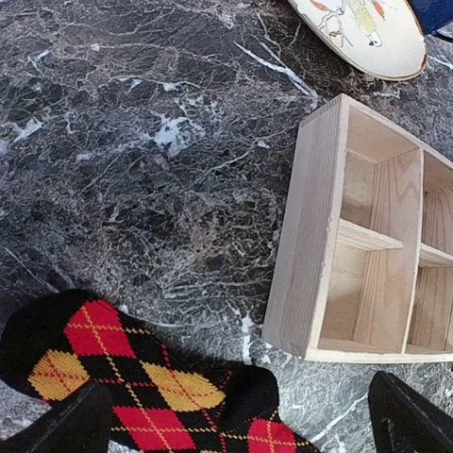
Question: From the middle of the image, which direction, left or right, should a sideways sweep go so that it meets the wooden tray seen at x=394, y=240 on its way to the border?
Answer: Right.

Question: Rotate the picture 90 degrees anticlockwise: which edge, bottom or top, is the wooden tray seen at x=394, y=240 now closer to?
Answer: Top.

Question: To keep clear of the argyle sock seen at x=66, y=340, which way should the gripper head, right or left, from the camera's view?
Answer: Right.

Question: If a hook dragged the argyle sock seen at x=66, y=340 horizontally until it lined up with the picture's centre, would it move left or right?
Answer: Right.

